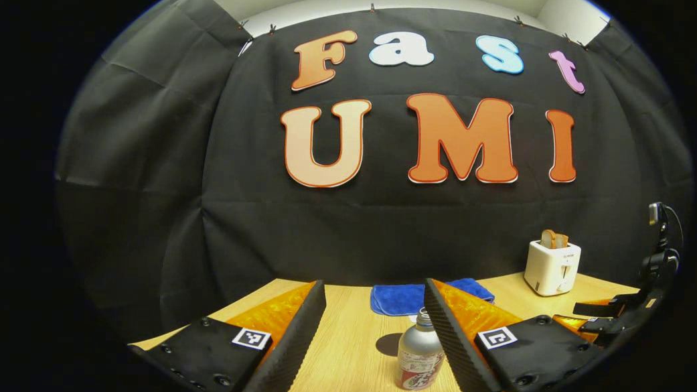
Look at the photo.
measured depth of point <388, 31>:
60.4 centimeters
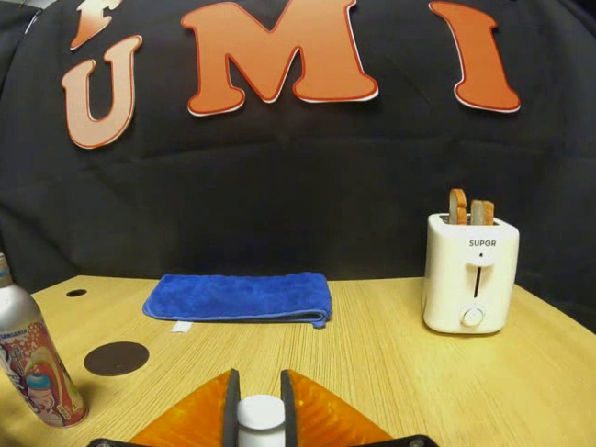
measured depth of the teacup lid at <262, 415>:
9.9 centimeters
